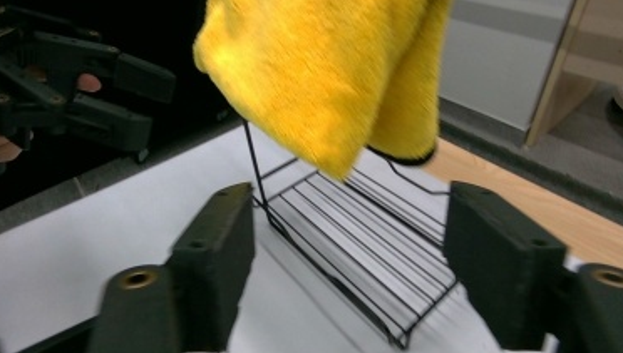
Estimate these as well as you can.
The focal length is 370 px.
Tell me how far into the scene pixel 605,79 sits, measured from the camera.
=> 113.4 centimeters
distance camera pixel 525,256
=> 6.8 centimeters
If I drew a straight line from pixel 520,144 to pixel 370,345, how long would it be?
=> 139.6 centimeters
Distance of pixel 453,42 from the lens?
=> 144.4 centimeters
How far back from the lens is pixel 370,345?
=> 29.6 centimeters
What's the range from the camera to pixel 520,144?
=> 142.4 centimeters
